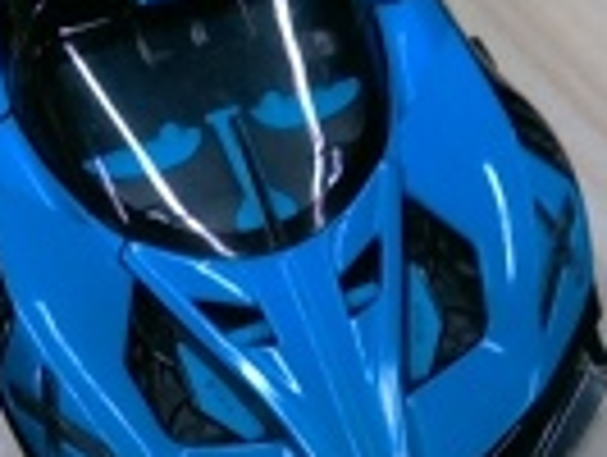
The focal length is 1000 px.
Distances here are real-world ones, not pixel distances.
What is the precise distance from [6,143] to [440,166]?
0.164ft

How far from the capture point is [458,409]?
10.1cm

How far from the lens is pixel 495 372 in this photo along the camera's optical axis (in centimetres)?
10.3

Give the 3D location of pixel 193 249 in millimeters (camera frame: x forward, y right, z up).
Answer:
(107, -12, -2)

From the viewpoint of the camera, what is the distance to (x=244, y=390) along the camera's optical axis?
10.0cm

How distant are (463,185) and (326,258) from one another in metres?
0.018

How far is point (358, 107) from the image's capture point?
0.115 meters

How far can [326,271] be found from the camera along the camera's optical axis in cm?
10.5

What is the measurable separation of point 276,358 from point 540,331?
2.8cm

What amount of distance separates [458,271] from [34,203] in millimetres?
48

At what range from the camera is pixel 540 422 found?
10.4 centimetres

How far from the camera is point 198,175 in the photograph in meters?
0.111

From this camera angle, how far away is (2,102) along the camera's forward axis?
0.388 feet

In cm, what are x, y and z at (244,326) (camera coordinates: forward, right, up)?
(10.3, -0.6, -1.0)

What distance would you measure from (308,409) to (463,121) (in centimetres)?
3.9

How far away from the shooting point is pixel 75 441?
0.095m

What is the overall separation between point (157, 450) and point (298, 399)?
0.60 inches

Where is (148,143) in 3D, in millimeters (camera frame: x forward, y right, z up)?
(114, -18, 9)
